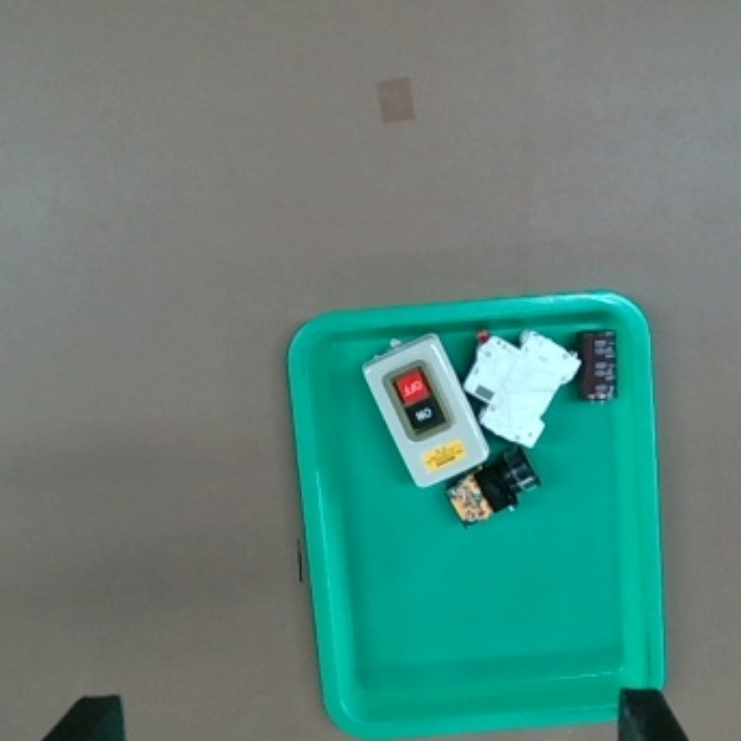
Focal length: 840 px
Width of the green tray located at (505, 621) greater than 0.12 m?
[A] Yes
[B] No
[A] Yes
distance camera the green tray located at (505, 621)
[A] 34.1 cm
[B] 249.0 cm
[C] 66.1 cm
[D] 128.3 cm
[C] 66.1 cm
